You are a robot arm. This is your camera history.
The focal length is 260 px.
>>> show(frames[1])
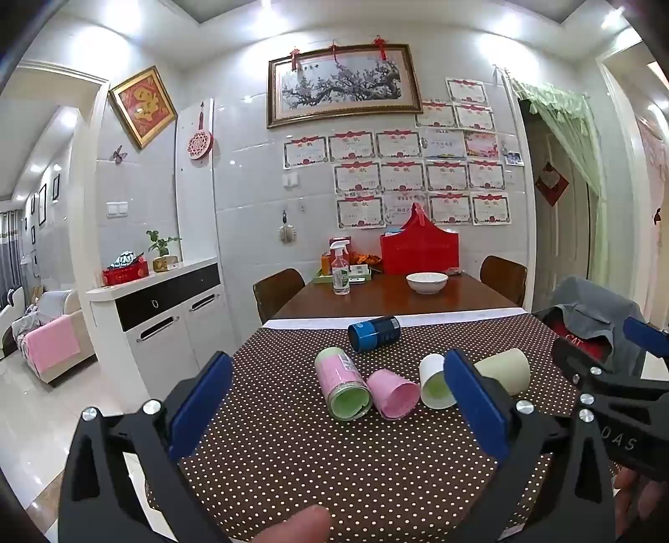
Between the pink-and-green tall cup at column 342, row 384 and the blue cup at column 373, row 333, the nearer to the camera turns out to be the pink-and-green tall cup.
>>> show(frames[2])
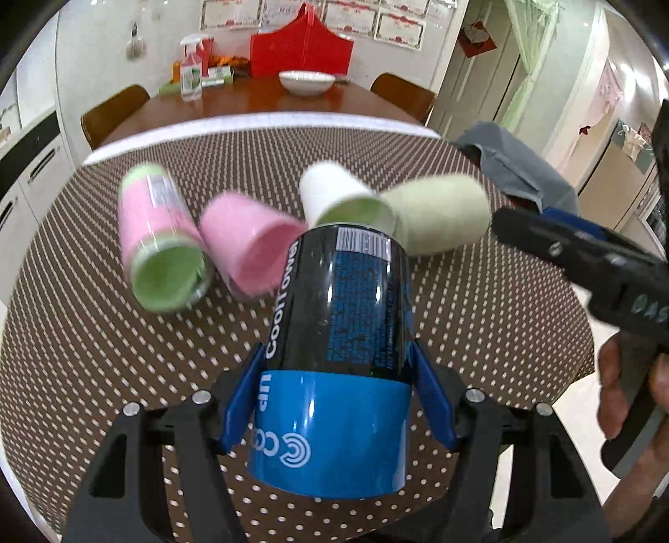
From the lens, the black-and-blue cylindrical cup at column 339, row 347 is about 0.088 m away.
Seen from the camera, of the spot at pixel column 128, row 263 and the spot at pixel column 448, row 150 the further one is the spot at pixel column 448, row 150.
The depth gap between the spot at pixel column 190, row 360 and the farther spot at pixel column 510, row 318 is 0.074 m.
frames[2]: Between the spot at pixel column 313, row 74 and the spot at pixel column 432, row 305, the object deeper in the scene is the spot at pixel column 313, row 74.
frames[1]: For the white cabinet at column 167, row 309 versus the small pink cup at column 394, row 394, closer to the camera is the small pink cup.
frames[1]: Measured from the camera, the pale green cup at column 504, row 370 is 0.318 m away.
